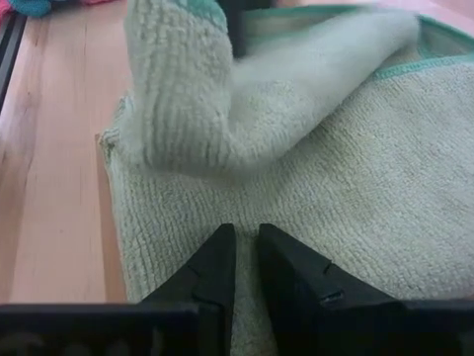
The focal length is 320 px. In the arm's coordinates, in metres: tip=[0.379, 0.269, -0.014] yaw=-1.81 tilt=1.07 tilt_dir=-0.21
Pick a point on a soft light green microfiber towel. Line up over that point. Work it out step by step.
Soft light green microfiber towel: pixel (357, 153)
Where the gripper would land: (247, 239)
Gap right in the image ≈ 0.048 m
Gap up in the image ≈ 0.035 m
Image right, in the arm's axes = (cos(yaw), sin(yaw)) = (cos(-1.81), sin(-1.81)) = (-0.237, -0.972)
Image up, in the arm's axes = (-sin(yaw), cos(yaw)) = (0.972, -0.237)
Move = gap right * image right + gap up * image up = 0.048 * (-0.237, -0.972) + 0.035 * (0.972, -0.237) = (0.023, -0.055) m
Goal = tip + move = (0.379, 0.269) + (0.023, -0.055) = (0.402, 0.214) m
Length of the move = sqrt(0.023^2 + (-0.055)^2) = 0.060 m
Lined up before the move (within 0.02 m)? 0.060 >= 0.02, so no
